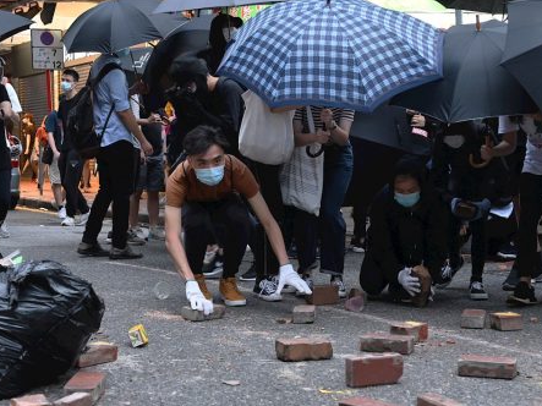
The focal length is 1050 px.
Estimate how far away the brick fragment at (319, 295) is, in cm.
650.4
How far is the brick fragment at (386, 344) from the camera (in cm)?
500.4
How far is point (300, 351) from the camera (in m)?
4.895
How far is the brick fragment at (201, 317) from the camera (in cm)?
594.5
